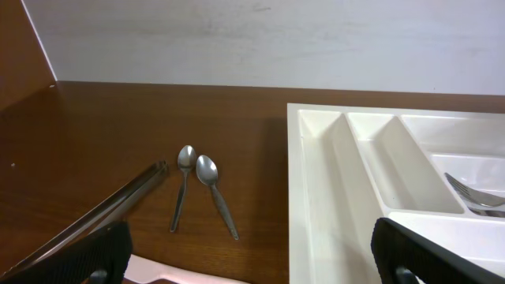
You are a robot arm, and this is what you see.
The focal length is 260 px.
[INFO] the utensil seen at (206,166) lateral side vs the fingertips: Left
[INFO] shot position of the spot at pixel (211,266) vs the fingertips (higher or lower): Lower
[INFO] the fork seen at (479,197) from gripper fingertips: 37.1 centimetres
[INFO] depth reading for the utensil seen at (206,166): 34.7 centimetres
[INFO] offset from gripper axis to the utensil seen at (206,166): Left 6.4 centimetres, down 10.9 centimetres
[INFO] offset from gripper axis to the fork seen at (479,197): Right 28.9 centimetres, down 13.4 centimetres
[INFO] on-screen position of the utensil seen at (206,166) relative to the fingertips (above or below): Above
